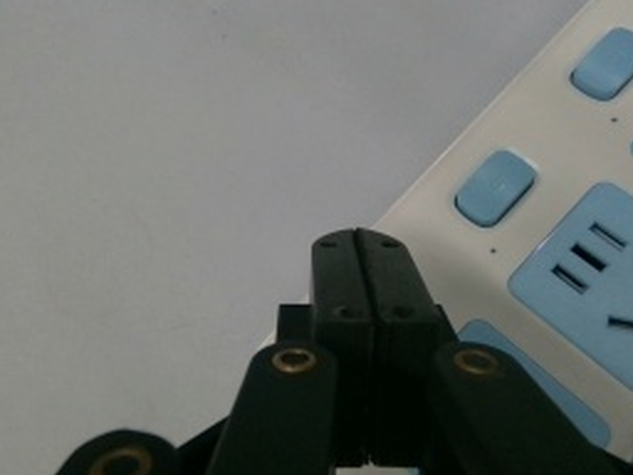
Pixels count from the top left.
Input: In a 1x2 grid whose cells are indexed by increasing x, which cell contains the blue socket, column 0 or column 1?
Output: column 1
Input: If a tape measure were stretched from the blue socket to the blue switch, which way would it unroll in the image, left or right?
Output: left
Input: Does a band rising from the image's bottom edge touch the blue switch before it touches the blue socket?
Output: no
